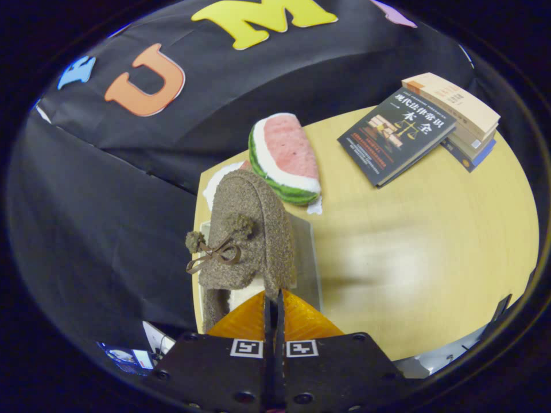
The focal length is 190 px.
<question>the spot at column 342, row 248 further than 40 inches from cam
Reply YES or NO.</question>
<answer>NO</answer>
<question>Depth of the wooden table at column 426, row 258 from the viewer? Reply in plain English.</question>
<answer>The wooden table at column 426, row 258 is at a depth of 10.5 inches.</answer>
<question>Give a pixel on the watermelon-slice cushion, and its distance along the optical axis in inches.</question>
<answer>column 285, row 157, 15.5 inches</answer>
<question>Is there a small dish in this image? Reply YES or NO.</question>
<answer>NO</answer>
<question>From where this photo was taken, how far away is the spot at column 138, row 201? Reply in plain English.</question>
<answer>In camera coordinates, the spot at column 138, row 201 has a depth of 30.0 inches.</answer>
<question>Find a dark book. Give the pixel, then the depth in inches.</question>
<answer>column 396, row 135, 12.4 inches</answer>
